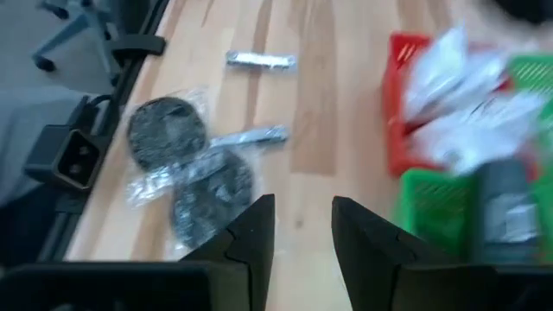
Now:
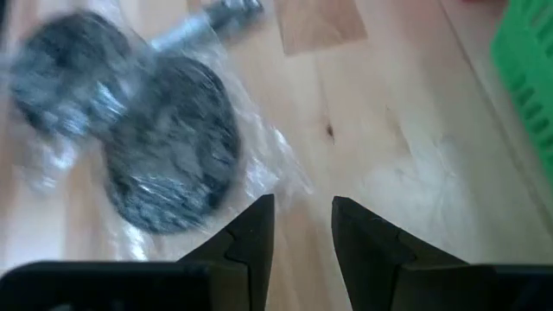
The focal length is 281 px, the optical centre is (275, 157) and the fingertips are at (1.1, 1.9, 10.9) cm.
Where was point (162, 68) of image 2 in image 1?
[220, 155]
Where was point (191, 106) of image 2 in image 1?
[232, 186]
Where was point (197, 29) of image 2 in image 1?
[247, 140]
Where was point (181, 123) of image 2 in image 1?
[222, 192]
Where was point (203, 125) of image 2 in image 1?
[235, 199]
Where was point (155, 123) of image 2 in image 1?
[208, 187]
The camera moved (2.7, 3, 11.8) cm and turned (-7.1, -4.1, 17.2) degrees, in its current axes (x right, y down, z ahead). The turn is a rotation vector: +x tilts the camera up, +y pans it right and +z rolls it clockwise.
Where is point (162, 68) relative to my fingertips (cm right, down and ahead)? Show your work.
Match in image 1: (220, 155)
Lens distortion: small
Corrected for the turn = (220, 155) rotated by (7.1, 4.1, -17.2) degrees = (237, 134)
Shift in x = 237 - 162 = 75 px
Pixels from centre = 237 - 275 = -38 px
Depth = (focal length · move right - pixels from centre · move ahead) / shift = (281 · 2.7 - (-38) · 11.8) / 75 = (758.7 - (-448.4)) / 75 = 1207.1 / 75 = 16.1 cm
Right of the camera ≈ -6.6 cm
Down from the camera ≈ -5.2 cm
From the fingertips = (right, down, depth) - fingertips = (-6.6, -5.2, 16.1) - (1.1, 1.9, 10.9) = (-7.7, -7.1, 5.2) cm
If I closed now, would that point be between the fingertips? no
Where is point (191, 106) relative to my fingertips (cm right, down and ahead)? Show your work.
Match in image 1: (232, 186)
Lens distortion: small
Corrected for the turn = (232, 186) rotated by (7.1, 4.1, -17.2) degrees = (258, 160)
Shift in x = 258 - 191 = 67 px
Pixels from centre = 258 - 275 = -17 px
Depth = (focal length · move right - pixels from centre · move ahead) / shift = (281 · 2.7 - (-17) · 11.8) / 67 = (758.7 - (-200.6)) / 67 = 959.3 / 67 = 14.3 cm
Right of the camera = (x - centre x) · depth / focal length = (191 - 275) · 14.3 / 281 = -4.3 cm
Down from the camera = (y - centre y) · depth / focal length = (106 - 157) · 14.3 / 281 = -2.6 cm
From the fingertips = (right, down, depth) - fingertips = (-4.3, -2.6, 14.3) - (1.1, 1.9, 10.9) = (-5.4, -4.5, 3.4) cm
If I closed now, would that point be between the fingertips? no
